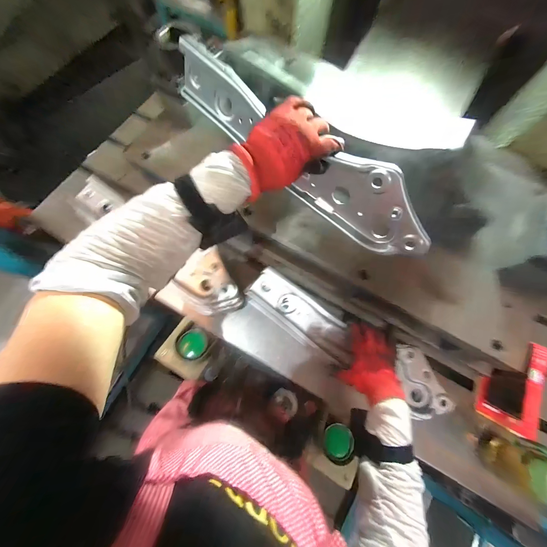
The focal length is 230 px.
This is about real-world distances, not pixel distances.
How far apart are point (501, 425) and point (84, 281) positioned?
0.730m

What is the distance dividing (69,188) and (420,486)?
92.9 cm

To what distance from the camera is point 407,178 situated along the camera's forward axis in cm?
37.3

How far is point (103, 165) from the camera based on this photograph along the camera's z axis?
25.13 inches

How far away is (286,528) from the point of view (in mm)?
202

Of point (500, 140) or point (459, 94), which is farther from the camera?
point (459, 94)

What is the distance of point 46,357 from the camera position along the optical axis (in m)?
0.183

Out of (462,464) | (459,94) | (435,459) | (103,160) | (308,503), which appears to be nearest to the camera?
(308,503)

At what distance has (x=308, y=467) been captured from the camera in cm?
52.8

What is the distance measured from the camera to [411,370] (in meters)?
0.458

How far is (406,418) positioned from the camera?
0.361 m

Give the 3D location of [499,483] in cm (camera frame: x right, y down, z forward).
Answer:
(42.4, 39.4, 43.7)

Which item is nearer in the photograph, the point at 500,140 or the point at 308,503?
the point at 308,503

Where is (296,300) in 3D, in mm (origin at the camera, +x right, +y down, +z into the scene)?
(50, 59, 505)

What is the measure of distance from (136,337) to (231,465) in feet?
4.165

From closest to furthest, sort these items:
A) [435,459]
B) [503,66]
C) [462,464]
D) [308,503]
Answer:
[308,503], [462,464], [435,459], [503,66]

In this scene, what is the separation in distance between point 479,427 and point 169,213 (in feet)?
2.239

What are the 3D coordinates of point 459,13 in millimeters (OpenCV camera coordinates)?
(587, -820, 733)

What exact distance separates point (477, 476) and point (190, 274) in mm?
689

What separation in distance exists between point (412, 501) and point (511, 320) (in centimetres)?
34.6

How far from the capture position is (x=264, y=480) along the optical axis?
22.5 cm

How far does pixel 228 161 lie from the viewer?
0.257m
